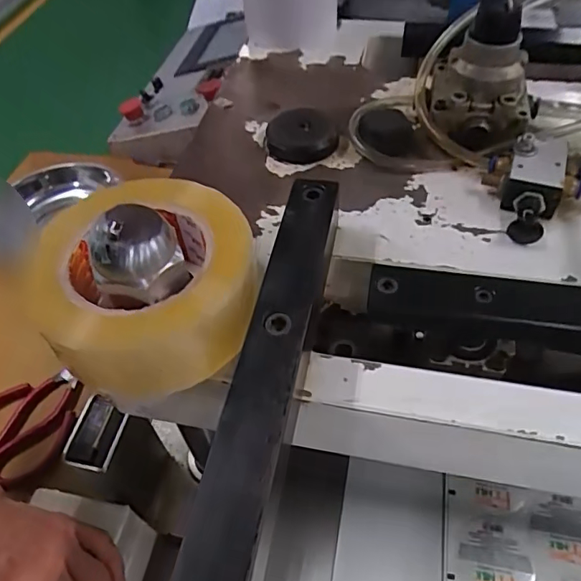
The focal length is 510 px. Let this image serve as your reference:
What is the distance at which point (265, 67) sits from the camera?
51.9cm

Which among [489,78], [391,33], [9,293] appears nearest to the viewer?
[489,78]

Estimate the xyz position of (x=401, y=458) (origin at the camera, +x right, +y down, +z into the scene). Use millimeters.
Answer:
(66, 101, 304)

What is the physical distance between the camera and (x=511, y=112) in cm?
38.1

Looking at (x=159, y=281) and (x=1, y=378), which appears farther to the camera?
(x=1, y=378)

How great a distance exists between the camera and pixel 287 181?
39.5cm

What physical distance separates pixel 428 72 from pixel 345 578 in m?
0.42

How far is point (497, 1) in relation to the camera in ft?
1.18

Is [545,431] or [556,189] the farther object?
[556,189]

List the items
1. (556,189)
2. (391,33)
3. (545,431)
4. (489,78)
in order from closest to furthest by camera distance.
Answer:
1. (545,431)
2. (556,189)
3. (489,78)
4. (391,33)

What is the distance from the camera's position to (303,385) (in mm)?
276

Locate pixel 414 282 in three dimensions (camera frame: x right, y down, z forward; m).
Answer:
(0.070, -0.004, 0.289)

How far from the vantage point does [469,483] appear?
394mm

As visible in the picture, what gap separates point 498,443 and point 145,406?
20.8 cm

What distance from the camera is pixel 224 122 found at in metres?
0.47

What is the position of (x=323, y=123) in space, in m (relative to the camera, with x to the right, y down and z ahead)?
(0.025, -0.128, 0.389)

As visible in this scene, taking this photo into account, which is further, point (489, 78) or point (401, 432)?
point (489, 78)

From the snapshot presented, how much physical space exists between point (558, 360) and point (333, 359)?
0.470 ft

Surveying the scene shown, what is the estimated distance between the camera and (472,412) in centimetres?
26.3

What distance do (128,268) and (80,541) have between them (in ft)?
0.73

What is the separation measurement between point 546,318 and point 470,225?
0.10m

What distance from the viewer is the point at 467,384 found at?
275 mm

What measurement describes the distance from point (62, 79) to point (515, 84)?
0.90 metres
